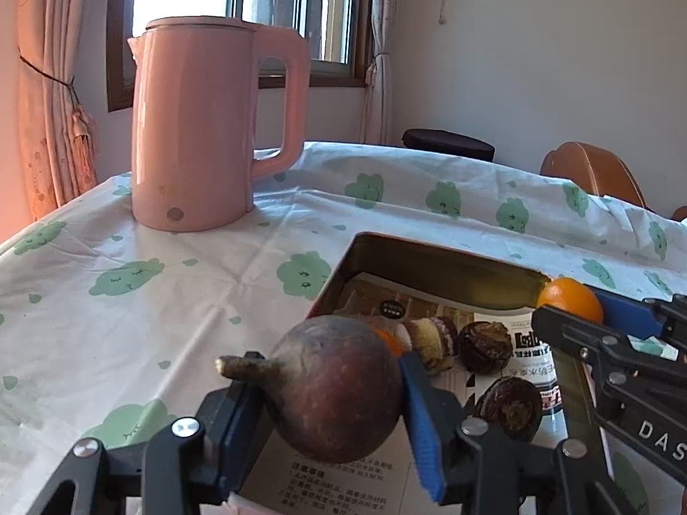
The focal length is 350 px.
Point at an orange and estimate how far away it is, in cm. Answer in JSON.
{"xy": [570, 298], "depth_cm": 14.1}
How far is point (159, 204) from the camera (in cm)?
31.1
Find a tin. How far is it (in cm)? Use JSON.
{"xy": [430, 253], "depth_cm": 23.8}
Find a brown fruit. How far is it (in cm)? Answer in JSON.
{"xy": [334, 390], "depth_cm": 9.1}
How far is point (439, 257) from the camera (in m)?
0.237
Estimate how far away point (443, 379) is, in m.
0.190
